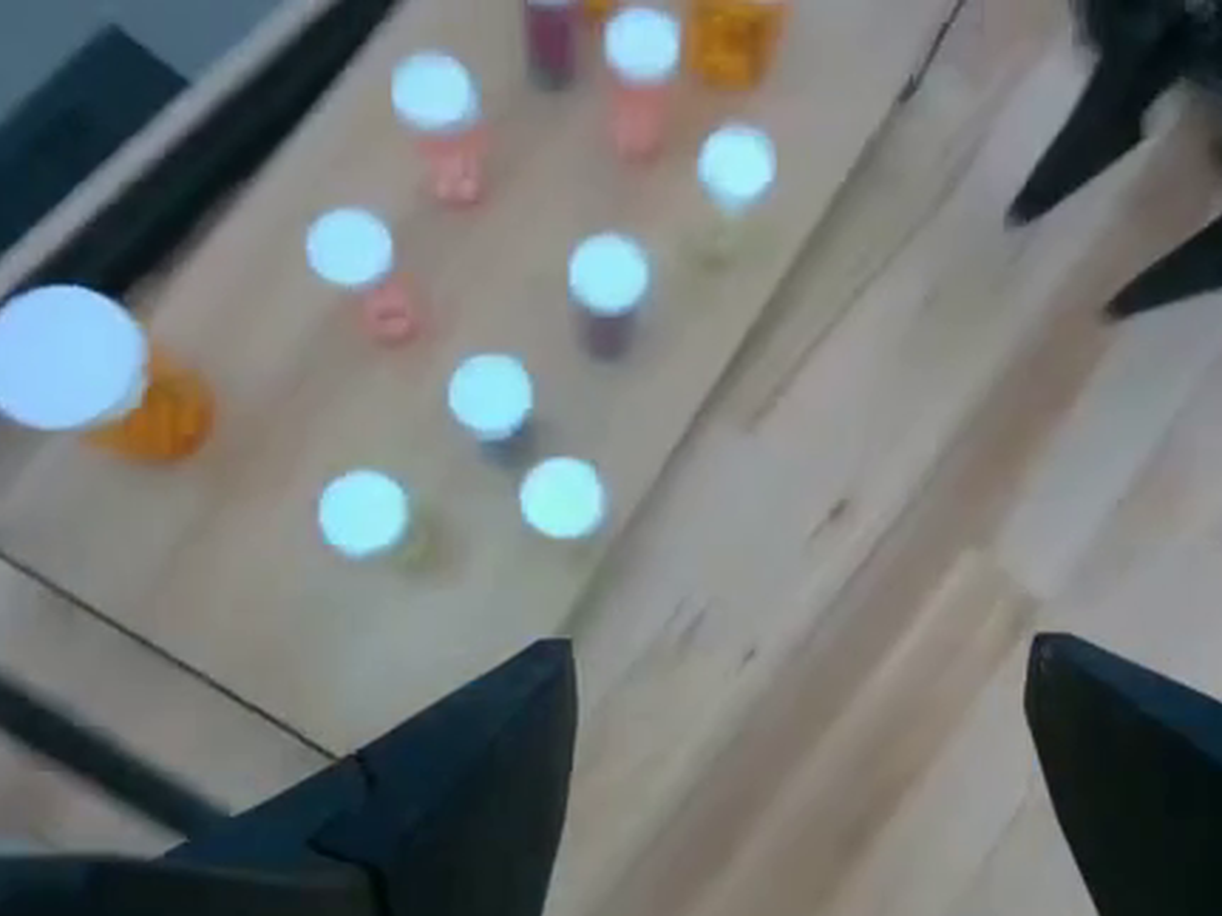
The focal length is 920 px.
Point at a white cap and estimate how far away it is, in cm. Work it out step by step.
Position in the image: (63, 344)
Edge pixels: (60, 287), (60, 429)
Size in pixels = 429 − 287 = 142 px
Actual size ≈ 4.4 cm
Distance from the camera = focal length × actual size ÷ size in pixels = 920 × 4.4 ÷ 142 = 28.5 cm
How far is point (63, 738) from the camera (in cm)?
35.7
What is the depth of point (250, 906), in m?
0.046
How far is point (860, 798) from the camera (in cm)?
39.7
